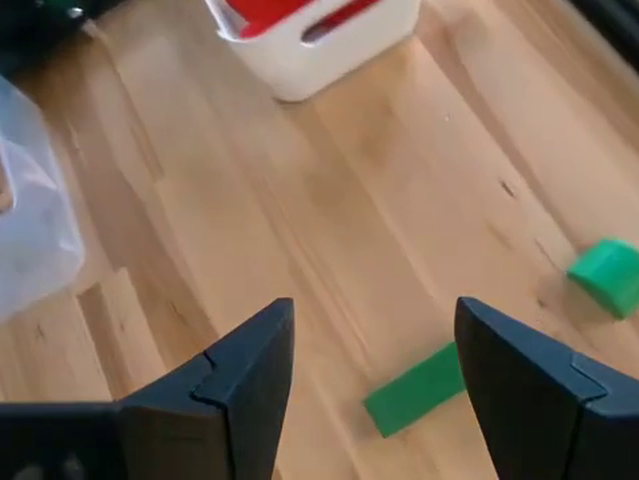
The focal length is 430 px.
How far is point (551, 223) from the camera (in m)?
0.265
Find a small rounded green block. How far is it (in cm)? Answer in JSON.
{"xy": [614, 278], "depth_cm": 23.4}
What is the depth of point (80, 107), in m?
0.357
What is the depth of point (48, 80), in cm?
37.1
